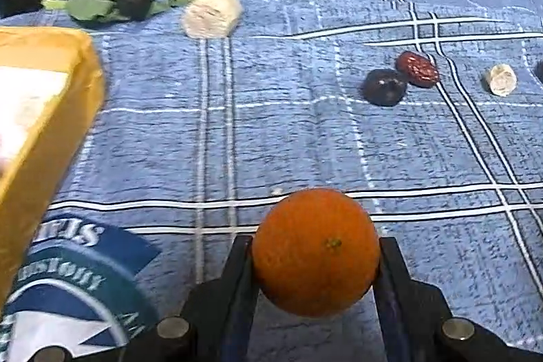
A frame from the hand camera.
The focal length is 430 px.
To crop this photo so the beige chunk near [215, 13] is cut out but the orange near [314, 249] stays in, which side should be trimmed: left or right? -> Left.
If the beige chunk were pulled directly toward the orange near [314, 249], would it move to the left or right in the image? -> Right.
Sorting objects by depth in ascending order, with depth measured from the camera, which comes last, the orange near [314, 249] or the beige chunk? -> The beige chunk.
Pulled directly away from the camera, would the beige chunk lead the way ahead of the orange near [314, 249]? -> Yes.
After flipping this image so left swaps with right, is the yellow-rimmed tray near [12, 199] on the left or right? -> Right.
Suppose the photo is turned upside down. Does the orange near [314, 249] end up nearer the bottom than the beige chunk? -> No.
